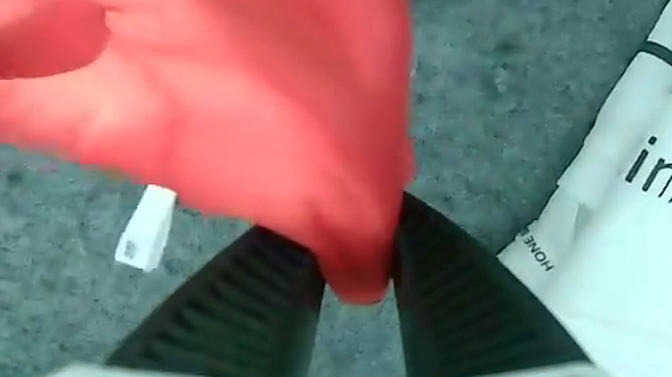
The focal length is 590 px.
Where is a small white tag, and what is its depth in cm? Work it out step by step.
Pixel: (142, 244)
Edge pixels: (129, 221), (168, 233)
Size in the image = √((168 - 129)² + (233 - 221)²) = 41 px
True size ≈ 1.4 cm
Depth = focal length · true size / size in the image = 590 · 1.4 / 41 = 20.1 cm
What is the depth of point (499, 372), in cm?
8.1
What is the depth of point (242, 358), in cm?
8.4
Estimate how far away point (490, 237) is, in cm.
22.9
